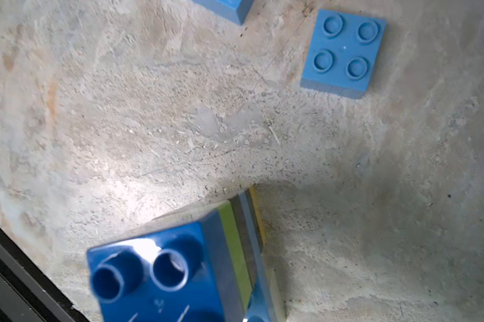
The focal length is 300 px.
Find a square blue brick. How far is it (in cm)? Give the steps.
Position in the image: (346, 37)
Edge pixels: (310, 45), (375, 61)
Apparent size = √((375 − 310)² + (61 − 45)²) = 67 px
Physical size ≈ 3.2 cm
Depth = focal length × physical size / apparent size = 300 × 3.2 / 67 = 14.3 cm
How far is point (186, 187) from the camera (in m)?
0.188
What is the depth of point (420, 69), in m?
0.157
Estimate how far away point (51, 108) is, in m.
0.201
